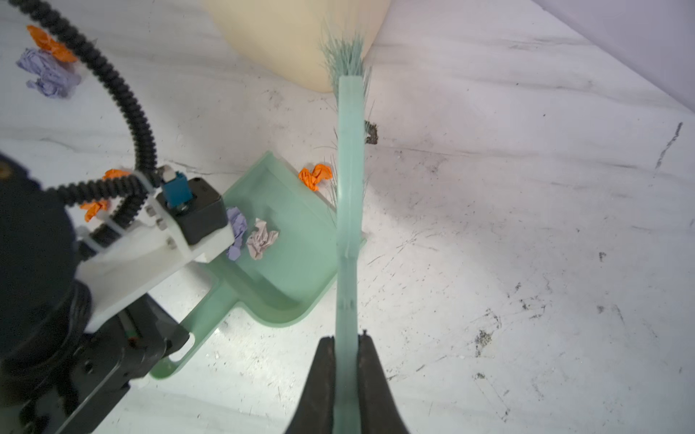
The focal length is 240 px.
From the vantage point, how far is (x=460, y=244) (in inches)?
11.06

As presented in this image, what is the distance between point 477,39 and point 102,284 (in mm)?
431

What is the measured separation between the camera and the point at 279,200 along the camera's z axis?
0.282m

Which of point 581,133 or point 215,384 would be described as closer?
point 215,384

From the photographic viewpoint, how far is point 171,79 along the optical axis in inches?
11.82

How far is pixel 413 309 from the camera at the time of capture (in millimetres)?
270

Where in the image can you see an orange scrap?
(52, 45)

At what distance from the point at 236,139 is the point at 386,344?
279 mm

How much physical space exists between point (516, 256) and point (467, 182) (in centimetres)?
9.7

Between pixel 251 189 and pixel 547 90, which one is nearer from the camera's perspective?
pixel 251 189

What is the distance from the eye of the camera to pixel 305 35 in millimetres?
209

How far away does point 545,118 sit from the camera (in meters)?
0.304

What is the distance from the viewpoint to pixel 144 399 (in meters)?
0.252

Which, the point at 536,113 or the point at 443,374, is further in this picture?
the point at 536,113

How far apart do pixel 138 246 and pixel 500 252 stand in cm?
33.3

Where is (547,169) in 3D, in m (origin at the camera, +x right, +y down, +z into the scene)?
(0.247, -0.046, 0.295)

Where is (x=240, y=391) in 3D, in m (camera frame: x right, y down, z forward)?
(-0.107, 0.178, 0.255)

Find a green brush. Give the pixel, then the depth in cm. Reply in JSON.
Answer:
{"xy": [349, 157], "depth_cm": 8.9}

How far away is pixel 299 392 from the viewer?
25.6 cm
